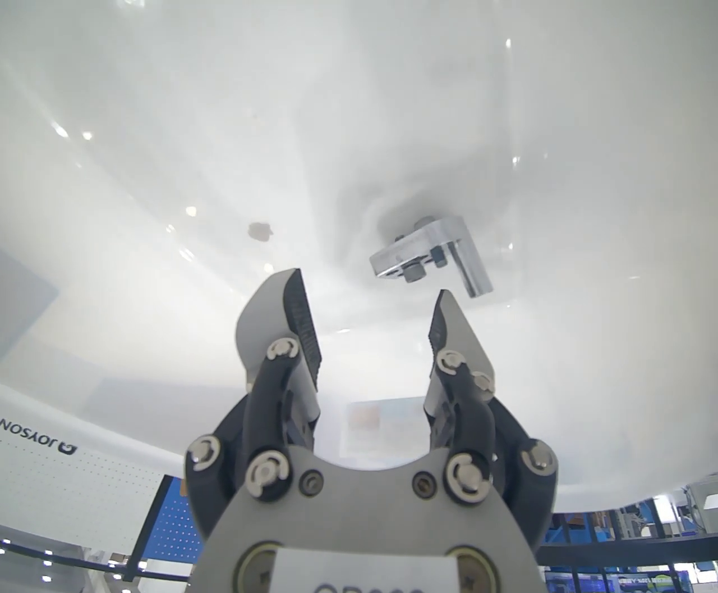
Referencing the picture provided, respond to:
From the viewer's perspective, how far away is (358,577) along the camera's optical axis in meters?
0.046

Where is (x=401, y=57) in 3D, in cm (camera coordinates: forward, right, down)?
(8.0, 1.4, -7.5)

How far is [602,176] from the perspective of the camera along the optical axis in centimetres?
9.8

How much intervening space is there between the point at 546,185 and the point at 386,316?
4.17 inches

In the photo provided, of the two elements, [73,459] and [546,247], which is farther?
[73,459]

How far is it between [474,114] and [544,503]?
0.382 feet

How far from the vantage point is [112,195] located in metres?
0.127

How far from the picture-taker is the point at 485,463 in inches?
2.44

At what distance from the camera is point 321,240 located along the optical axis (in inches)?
5.37

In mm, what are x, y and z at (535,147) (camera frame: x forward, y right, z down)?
(94, 65, -55)

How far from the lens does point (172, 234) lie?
14.2 cm

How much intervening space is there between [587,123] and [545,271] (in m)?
0.070

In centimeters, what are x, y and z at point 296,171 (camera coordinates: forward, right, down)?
(11.1, -2.5, -5.3)

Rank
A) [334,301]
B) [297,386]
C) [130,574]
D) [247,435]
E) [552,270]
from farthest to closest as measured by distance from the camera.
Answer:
[130,574] → [334,301] → [552,270] → [297,386] → [247,435]

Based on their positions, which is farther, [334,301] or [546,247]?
[334,301]

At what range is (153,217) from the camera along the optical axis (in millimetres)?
135

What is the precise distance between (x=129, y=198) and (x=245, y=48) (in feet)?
0.311

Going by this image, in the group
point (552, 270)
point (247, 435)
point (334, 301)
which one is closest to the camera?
point (247, 435)

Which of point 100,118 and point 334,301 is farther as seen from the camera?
point 334,301

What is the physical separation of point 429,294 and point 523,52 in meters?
0.109

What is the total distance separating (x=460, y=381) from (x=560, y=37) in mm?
107

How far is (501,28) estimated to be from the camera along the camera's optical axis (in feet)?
0.233

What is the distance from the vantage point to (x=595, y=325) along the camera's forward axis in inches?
6.40
